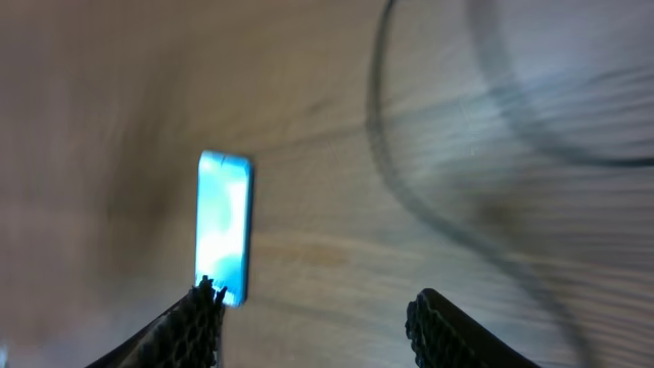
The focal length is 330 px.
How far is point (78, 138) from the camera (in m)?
0.50
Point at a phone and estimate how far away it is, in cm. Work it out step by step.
Pixel: (226, 175)
Opposite edges: (220, 288), (226, 154)
Span in the image = √((226 − 220)² + (288 − 154)²) = 134 px
Actual span ≈ 14.9 cm
Depth = focal length × actual span ÷ span in the image = 330 × 14.9 ÷ 134 = 36.7 cm
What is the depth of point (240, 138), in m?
0.35
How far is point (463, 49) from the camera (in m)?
0.24
